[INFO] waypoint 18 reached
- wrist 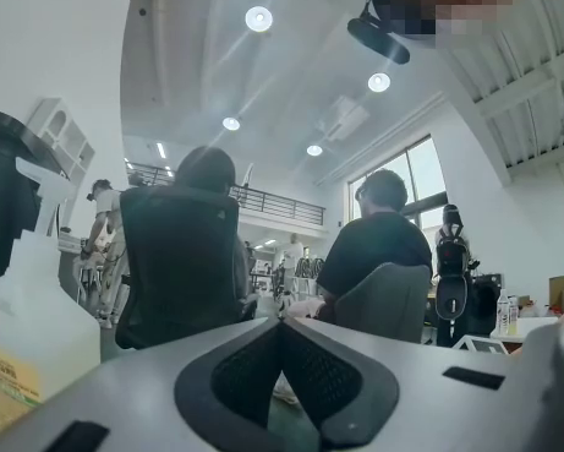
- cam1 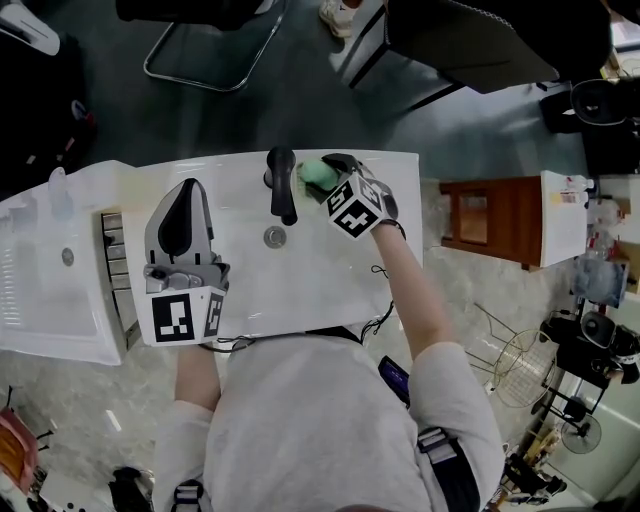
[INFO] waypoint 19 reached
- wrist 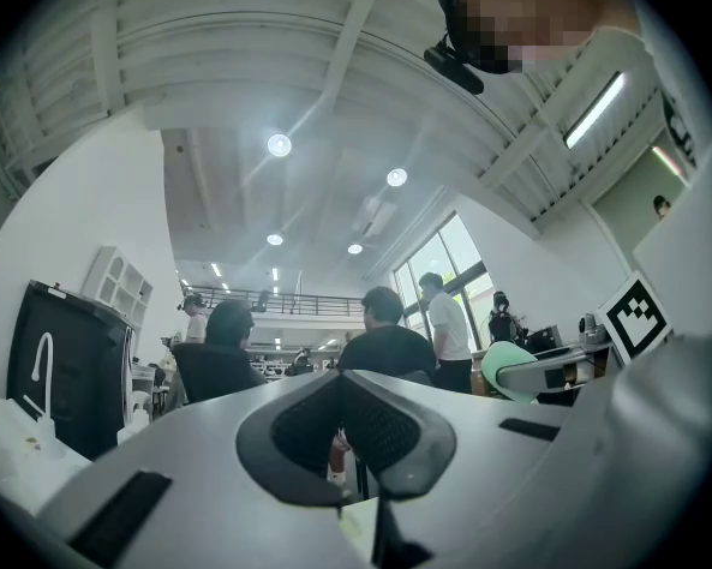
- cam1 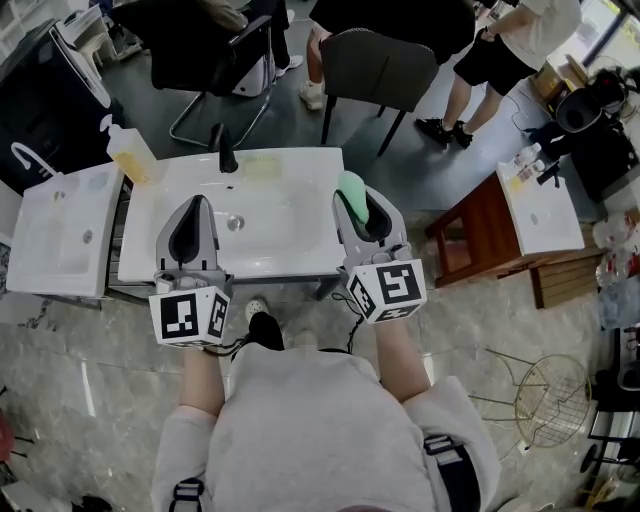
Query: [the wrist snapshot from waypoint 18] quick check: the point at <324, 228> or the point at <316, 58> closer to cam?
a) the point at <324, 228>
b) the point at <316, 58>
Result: b) the point at <316, 58>
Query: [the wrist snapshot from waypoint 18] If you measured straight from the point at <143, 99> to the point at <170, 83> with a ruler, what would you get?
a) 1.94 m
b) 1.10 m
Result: b) 1.10 m
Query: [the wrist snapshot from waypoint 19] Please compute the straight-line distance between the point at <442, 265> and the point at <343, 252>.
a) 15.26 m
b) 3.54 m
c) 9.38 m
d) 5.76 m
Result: b) 3.54 m
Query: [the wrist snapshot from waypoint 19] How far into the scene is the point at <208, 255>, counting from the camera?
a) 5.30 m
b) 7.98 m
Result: a) 5.30 m
